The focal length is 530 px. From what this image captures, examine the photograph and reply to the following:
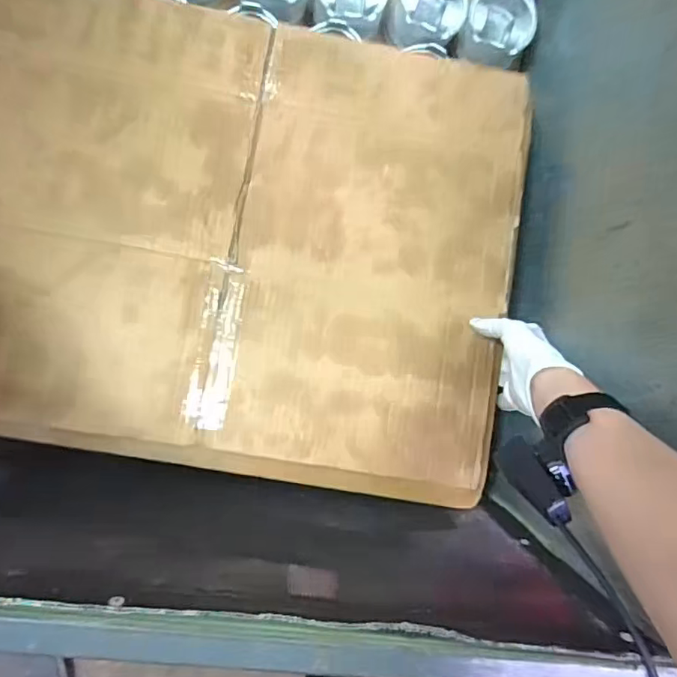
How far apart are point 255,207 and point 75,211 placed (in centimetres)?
18.9

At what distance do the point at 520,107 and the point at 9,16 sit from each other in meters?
0.577

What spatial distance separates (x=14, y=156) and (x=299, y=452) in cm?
43.3

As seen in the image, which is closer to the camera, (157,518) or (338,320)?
(157,518)

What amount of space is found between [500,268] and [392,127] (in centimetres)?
20.7

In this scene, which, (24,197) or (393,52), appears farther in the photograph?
(393,52)

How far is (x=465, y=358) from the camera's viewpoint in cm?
58.7

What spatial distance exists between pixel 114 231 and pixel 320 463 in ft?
1.086

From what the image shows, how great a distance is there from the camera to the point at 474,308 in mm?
589

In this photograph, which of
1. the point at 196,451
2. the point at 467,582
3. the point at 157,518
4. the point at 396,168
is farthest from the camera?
the point at 396,168

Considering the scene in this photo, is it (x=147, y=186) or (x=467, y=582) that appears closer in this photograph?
(x=467, y=582)

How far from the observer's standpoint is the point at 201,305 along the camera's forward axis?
569mm

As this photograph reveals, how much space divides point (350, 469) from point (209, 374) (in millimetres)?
183

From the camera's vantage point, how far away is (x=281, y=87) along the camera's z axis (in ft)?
1.999

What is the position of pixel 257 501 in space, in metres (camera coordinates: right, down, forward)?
(-0.084, 0.169, 0.545)

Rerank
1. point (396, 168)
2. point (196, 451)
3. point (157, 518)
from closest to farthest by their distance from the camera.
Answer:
point (157, 518)
point (196, 451)
point (396, 168)

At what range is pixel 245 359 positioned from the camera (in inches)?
22.53

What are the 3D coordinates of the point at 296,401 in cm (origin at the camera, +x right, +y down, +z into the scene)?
(-4.5, 6.8, 56.7)

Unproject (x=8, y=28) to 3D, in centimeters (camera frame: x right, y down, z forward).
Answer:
(-35.2, -33.0, 56.5)

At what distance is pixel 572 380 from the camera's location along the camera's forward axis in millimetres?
440

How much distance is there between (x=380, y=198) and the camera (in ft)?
1.977

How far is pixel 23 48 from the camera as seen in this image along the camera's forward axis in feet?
1.862

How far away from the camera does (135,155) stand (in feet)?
1.897
